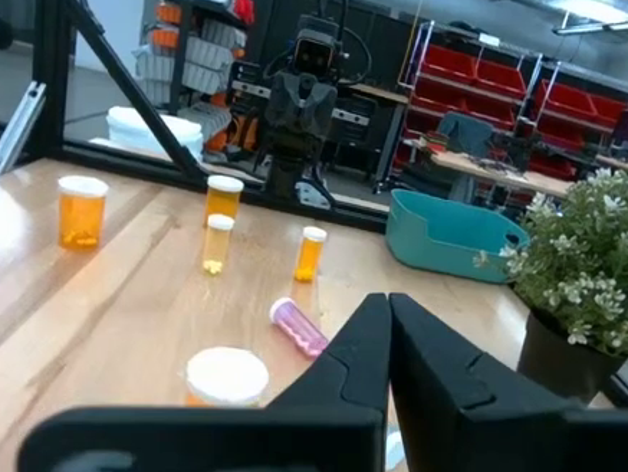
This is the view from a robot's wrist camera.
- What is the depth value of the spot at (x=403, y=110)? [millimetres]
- That's 4268 mm.
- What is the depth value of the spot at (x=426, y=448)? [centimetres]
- It's about 7.3 cm away.
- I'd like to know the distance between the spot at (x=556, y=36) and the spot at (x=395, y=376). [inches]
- 215.5 in or so.
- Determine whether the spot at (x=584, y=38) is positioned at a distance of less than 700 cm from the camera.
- yes
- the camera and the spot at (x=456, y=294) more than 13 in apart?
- yes
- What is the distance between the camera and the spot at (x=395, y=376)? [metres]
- Approximately 0.088 m.
